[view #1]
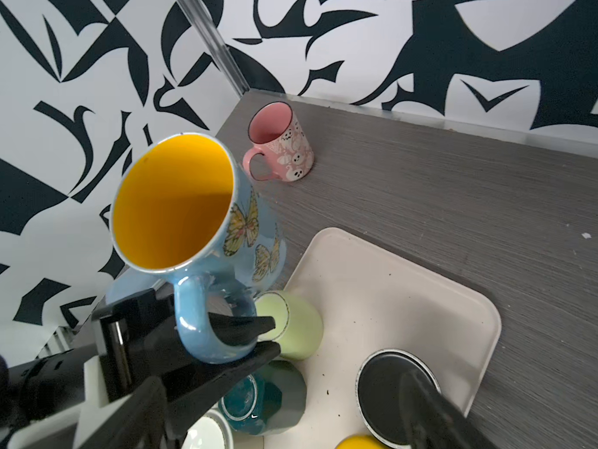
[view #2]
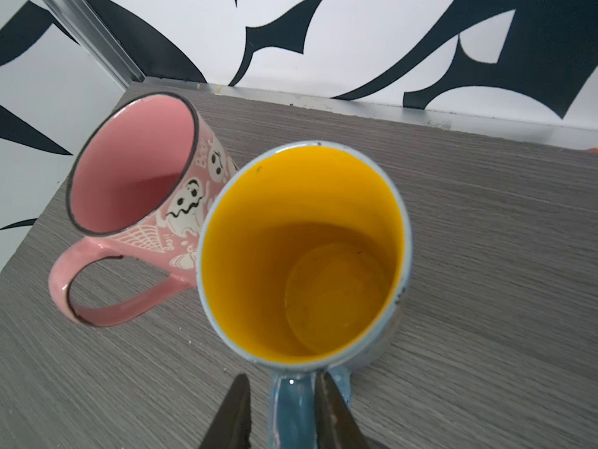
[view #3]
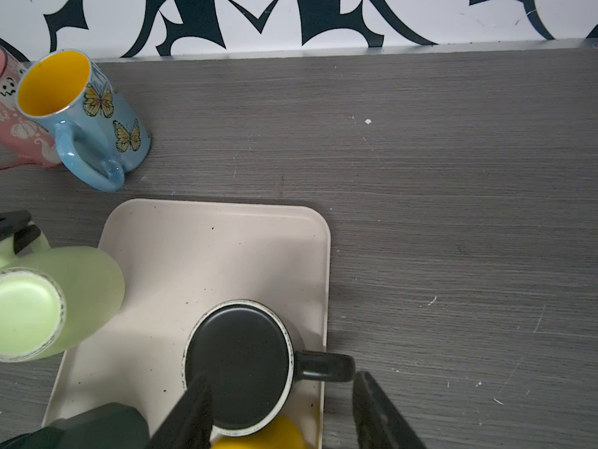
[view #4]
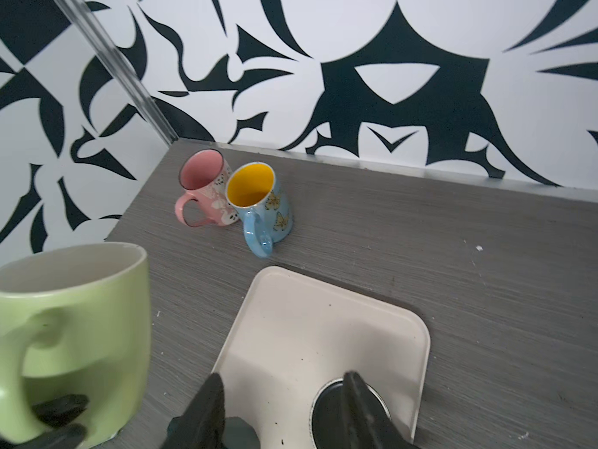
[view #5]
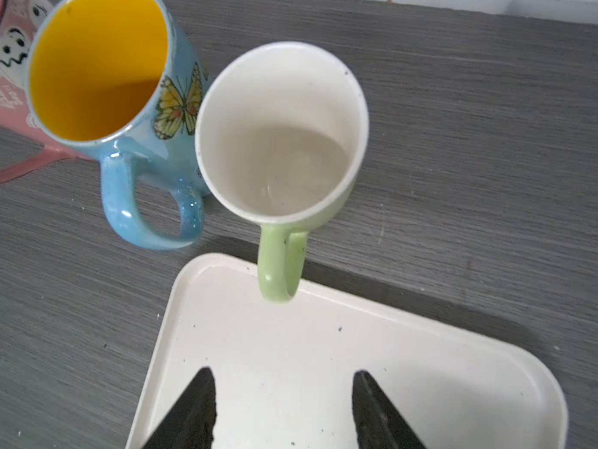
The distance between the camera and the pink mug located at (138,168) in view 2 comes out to 193 millimetres.
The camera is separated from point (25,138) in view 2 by 369 millimetres.
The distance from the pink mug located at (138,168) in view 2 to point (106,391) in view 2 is 176 millimetres.
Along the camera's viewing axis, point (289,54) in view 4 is 479 millimetres out.
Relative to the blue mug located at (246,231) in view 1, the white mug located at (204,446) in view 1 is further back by 177 millimetres.
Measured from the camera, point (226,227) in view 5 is 240 millimetres away.
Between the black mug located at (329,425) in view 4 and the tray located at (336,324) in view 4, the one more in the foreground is the black mug.
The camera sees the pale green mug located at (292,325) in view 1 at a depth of 354 millimetres.
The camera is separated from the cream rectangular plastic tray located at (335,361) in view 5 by 213 millimetres.
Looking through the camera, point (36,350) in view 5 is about 246 millimetres away.
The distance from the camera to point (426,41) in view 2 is 231 millimetres.
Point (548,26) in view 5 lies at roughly 231 millimetres from the camera.
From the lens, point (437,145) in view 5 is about 228 millimetres away.
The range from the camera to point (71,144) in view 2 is 417 millimetres.
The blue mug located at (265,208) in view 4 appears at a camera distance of 441 millimetres.
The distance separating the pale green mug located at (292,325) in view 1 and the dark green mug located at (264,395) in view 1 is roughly 76 millimetres.
